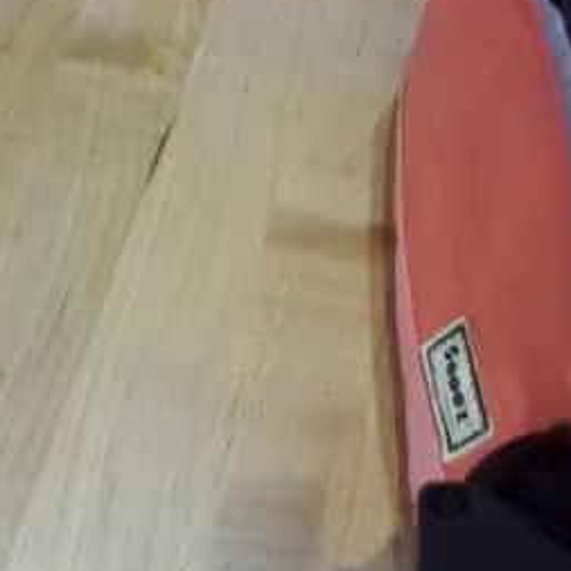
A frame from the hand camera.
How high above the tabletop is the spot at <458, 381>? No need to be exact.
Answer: Its height is 7 cm.
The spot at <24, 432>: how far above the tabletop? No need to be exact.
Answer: It's 0 cm up.
